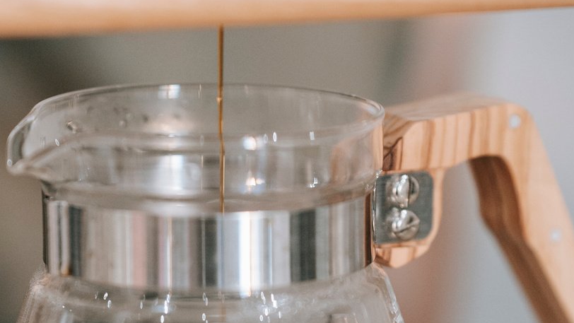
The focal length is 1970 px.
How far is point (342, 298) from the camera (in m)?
0.474
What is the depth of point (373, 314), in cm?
48.1
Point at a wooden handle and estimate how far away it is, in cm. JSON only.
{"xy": [508, 214], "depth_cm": 52.4}
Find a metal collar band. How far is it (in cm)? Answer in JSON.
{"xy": [206, 246], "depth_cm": 45.0}
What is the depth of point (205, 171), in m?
0.481
